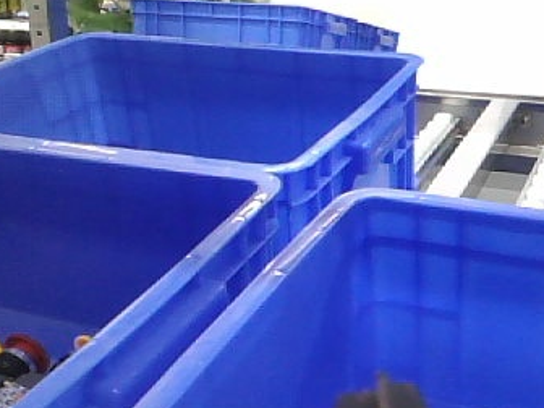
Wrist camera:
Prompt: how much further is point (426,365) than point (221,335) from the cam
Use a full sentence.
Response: Point (426,365) is farther from the camera than point (221,335) by 0.148m.

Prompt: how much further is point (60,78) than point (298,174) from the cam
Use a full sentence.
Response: Point (60,78) is farther from the camera than point (298,174) by 0.391m.

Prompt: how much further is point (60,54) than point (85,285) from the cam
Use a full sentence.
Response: Point (60,54) is farther from the camera than point (85,285) by 0.299m.

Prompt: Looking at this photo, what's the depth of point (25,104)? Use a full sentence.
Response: From the look of it, point (25,104) is 0.900m from the camera.

